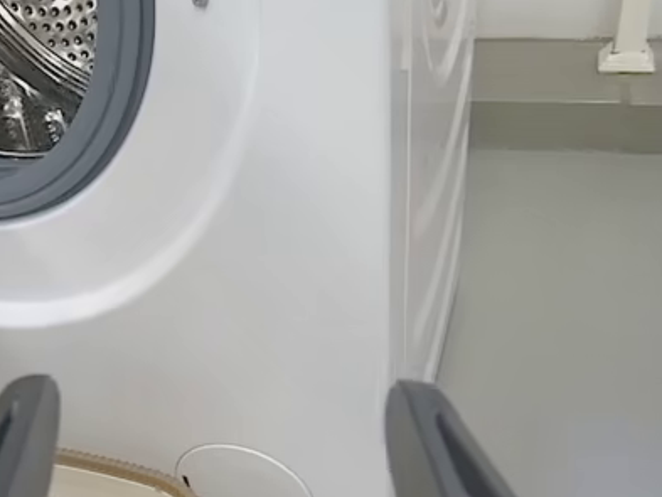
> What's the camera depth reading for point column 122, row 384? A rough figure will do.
561 mm
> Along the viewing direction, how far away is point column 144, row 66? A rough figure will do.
445 mm
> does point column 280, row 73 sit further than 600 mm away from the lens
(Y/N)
N
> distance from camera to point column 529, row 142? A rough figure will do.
1179 mm
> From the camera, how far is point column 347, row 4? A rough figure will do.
382 mm
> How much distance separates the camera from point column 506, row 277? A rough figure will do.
937 mm
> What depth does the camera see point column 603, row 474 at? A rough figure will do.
703 mm
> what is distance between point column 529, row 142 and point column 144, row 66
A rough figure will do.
818 mm
